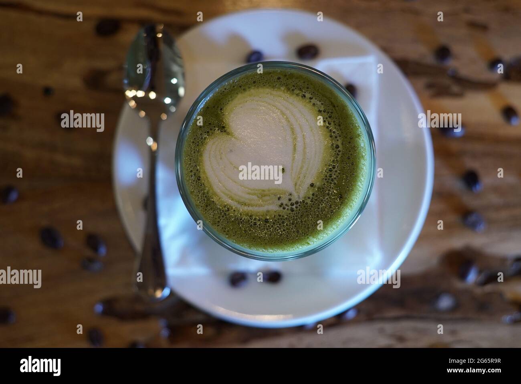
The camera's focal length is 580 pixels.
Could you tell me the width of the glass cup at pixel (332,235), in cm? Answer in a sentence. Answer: A grasp on the glass cup at pixel (332,235) requires a jaw opening of about 8.5 cm.
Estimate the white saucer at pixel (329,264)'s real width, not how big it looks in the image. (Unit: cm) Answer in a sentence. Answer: In reality, the white saucer at pixel (329,264) is 15.0 cm wide.
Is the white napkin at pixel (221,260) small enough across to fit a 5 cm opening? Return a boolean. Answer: false
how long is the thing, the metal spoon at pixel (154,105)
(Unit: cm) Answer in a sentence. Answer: The object referred to as the metal spoon at pixel (154,105) is roughly 13.3 cm long.
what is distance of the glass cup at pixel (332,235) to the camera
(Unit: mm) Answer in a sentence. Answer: The camera is separated from the glass cup at pixel (332,235) by 248 mm.
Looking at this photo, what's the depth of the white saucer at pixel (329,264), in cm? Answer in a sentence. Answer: The distance between the lens and the white saucer at pixel (329,264) is 27.1 cm.
